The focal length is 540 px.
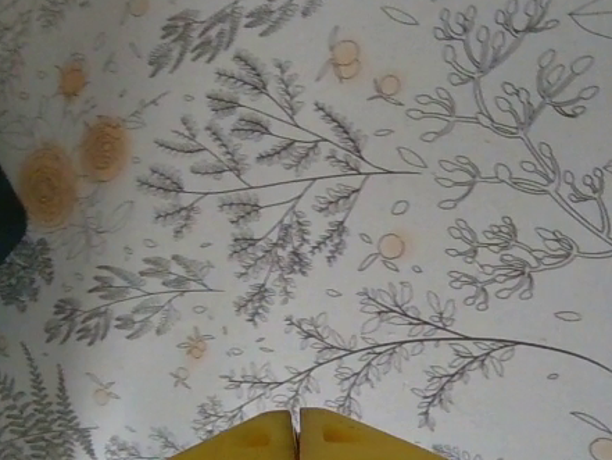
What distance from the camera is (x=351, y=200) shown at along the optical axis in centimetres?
19.5

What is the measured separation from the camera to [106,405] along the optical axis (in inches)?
9.98

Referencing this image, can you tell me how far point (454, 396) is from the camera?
18.4cm

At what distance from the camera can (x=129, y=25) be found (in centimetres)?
23.1

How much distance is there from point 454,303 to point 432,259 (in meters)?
0.02

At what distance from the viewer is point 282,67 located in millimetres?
202

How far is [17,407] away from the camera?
282 mm

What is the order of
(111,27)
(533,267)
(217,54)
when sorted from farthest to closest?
1. (111,27)
2. (217,54)
3. (533,267)

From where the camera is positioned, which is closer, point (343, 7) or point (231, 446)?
point (231, 446)

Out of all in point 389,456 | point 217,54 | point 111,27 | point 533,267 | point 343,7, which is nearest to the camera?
point 389,456

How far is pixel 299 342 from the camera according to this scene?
0.21 meters

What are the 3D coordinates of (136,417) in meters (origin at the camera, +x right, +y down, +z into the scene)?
(-0.078, 0.086, 0.246)

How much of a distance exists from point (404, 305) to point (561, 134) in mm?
74

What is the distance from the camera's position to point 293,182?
204 millimetres

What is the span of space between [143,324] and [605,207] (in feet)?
0.61

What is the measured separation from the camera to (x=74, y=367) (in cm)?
26.1

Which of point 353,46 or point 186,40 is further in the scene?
point 186,40

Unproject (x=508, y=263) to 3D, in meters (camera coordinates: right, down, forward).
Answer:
(0.064, 0.011, 0.174)

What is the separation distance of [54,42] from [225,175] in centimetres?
11.5

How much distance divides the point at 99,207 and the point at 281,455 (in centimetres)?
20.0

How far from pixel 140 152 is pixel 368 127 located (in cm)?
10.3

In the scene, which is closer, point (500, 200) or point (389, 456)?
point (389, 456)

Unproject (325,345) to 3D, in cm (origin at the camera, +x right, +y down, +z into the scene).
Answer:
(0.7, 4.3, 20.3)
